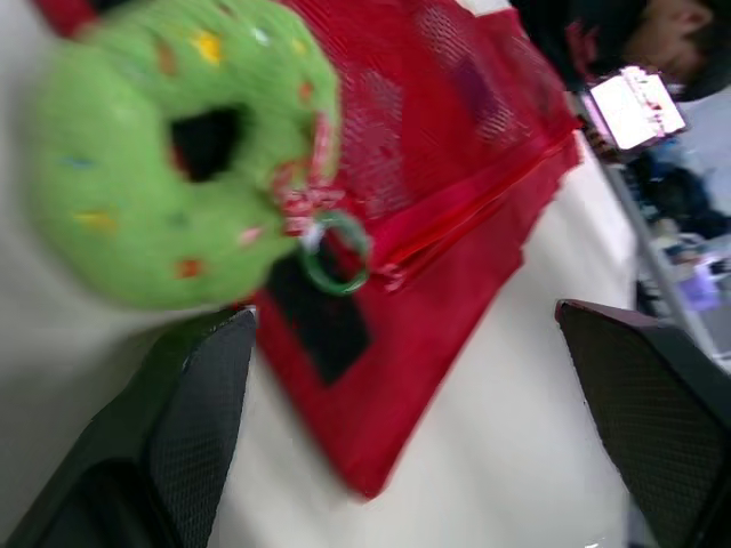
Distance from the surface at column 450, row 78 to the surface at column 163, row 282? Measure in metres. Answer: 0.181 m
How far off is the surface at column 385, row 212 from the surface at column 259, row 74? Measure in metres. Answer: 0.064 m
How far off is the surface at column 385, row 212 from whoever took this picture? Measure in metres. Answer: 0.143 m
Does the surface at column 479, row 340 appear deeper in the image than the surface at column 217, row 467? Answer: yes
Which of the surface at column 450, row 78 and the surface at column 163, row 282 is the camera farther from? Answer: the surface at column 450, row 78
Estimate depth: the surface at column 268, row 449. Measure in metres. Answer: 0.094 m
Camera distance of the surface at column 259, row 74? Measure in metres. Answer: 0.088 m
